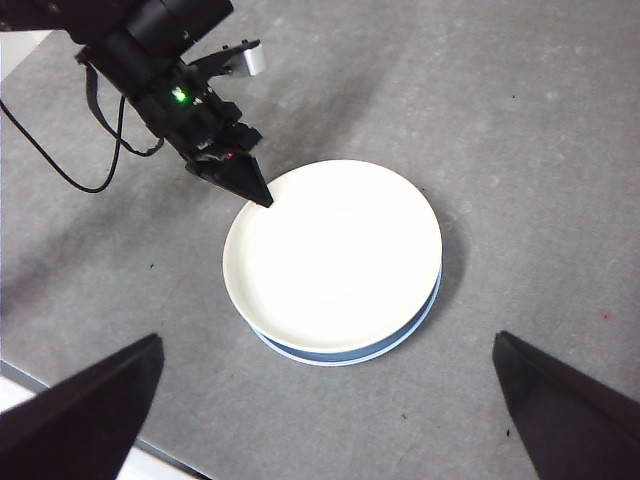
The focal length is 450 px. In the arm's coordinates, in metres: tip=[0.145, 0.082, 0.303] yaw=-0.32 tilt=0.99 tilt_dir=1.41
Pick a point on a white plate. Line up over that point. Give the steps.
White plate: at (332, 267)
Spot straight below the gripper: (414, 478)
Gap right in the image ≈ -0.057 m
Gap up in the image ≈ 0.177 m
Image right, in the arm's axes = (cos(yaw), sin(yaw)) = (cos(-0.32), sin(-0.32)) = (0.949, -0.315)
Image up, in the arm's axes = (-sin(yaw), cos(yaw)) = (0.315, 0.949)
Move = gap right * image right + gap up * image up = -0.057 * (0.949, -0.315) + 0.177 * (0.315, 0.949) = (0.002, 0.186) m
Goal = tip + move = (0.145, 0.082) + (0.002, 0.186) = (0.147, 0.268) m
Distance to move = sqrt(0.002^2 + 0.186^2) = 0.186 m
Lined up before moving (within 0.02 m)? 0.186 >= 0.02, so no
